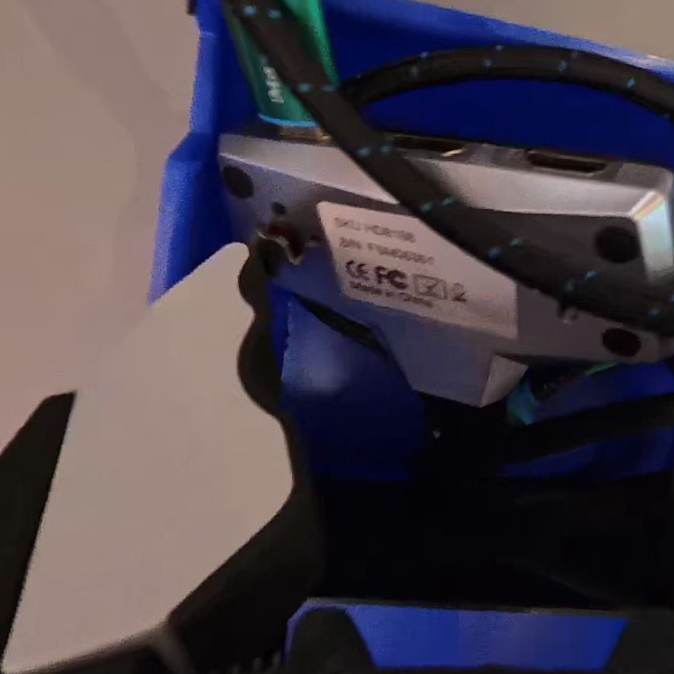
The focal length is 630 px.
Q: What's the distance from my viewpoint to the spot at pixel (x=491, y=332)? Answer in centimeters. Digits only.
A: 12
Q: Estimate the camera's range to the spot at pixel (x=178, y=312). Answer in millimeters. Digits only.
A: 109
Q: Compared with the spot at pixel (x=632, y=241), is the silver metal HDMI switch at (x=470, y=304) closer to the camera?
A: no
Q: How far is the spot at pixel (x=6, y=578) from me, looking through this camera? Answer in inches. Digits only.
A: 3
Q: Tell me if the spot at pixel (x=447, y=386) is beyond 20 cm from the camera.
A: no
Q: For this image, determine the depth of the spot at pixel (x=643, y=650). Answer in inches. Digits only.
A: 2
